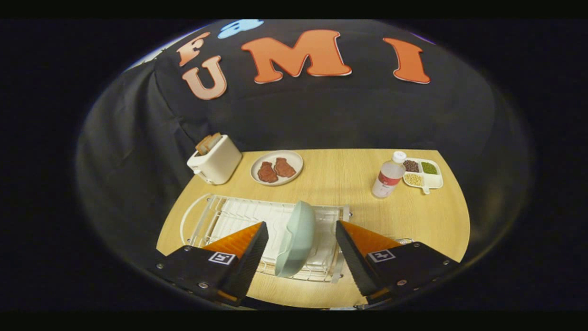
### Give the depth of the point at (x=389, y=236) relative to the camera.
307 mm.

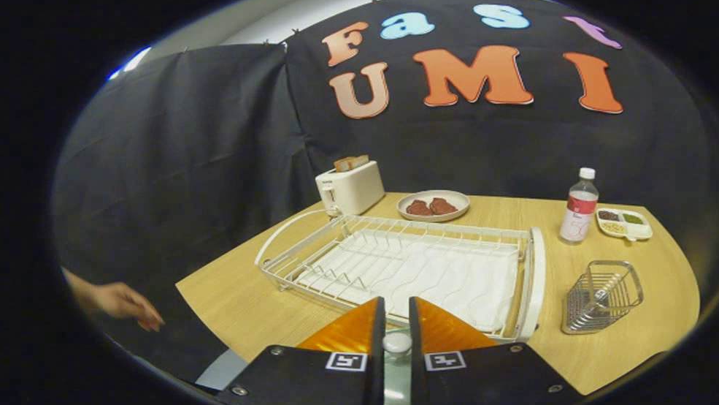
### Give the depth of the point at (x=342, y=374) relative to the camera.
60 mm.

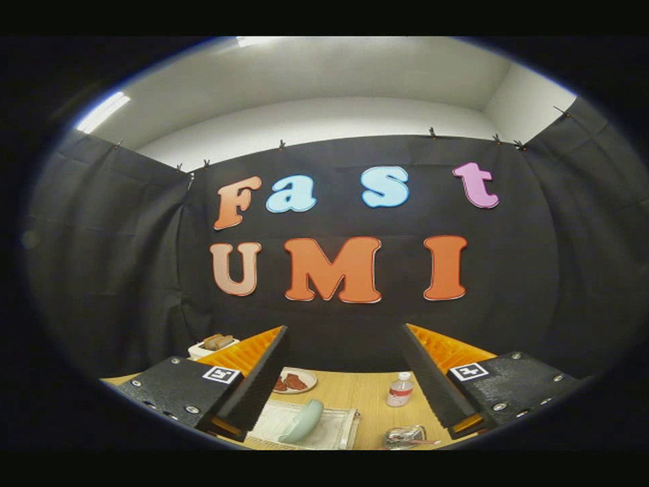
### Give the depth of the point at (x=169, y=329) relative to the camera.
829 mm.

